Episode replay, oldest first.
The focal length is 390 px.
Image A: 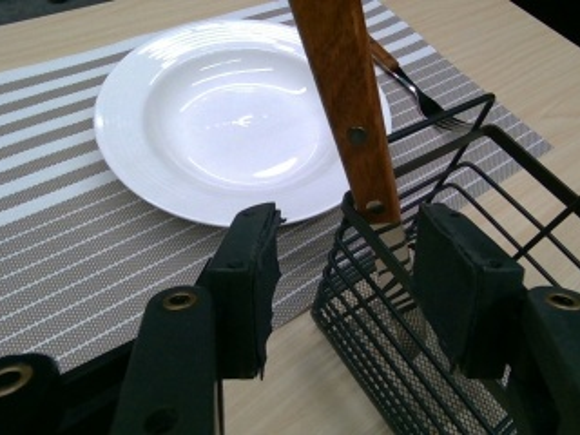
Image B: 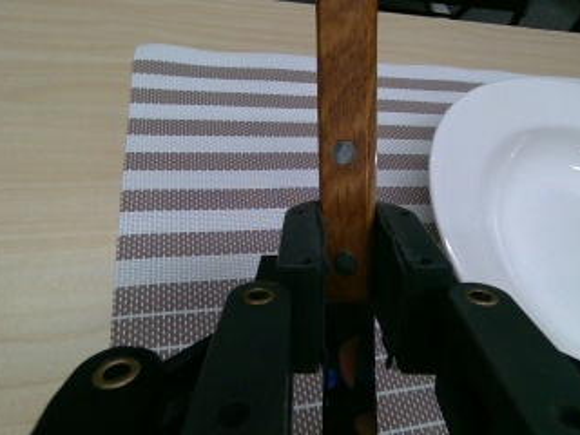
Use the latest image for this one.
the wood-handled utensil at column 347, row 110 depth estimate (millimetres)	91
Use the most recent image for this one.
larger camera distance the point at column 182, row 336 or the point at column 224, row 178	point at column 224, row 178
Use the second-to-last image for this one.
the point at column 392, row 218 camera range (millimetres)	115
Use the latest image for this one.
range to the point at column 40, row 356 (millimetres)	135
